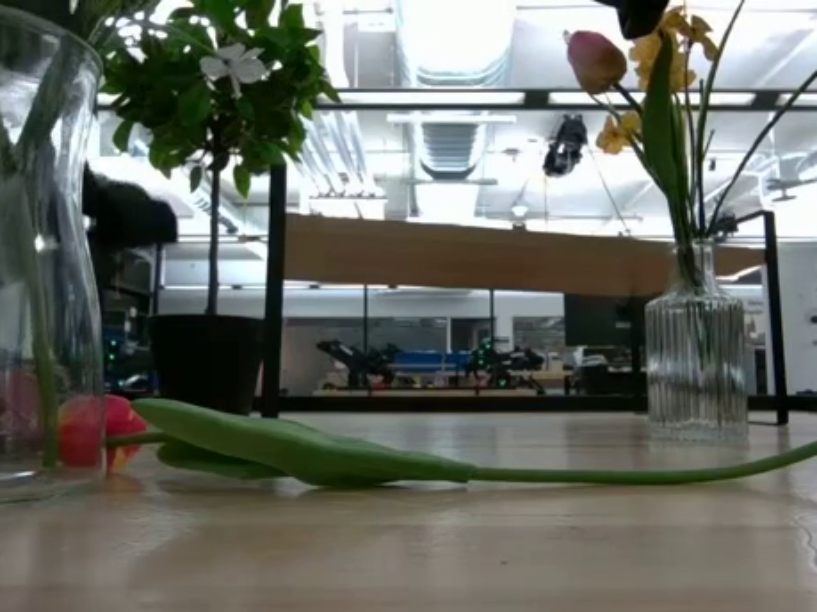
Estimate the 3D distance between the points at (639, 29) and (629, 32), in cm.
1.3
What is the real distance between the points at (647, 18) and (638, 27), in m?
0.009
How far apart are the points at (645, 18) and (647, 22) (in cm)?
0.4
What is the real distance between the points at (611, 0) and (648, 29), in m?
0.047
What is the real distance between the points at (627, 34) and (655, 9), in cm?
3.2
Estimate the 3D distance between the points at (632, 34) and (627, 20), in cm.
2.3
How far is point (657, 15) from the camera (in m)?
0.362
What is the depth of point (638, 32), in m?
0.380
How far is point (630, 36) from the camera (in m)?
0.385
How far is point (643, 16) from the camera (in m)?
0.366
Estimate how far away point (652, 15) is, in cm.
36.2
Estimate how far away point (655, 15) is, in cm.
36.2
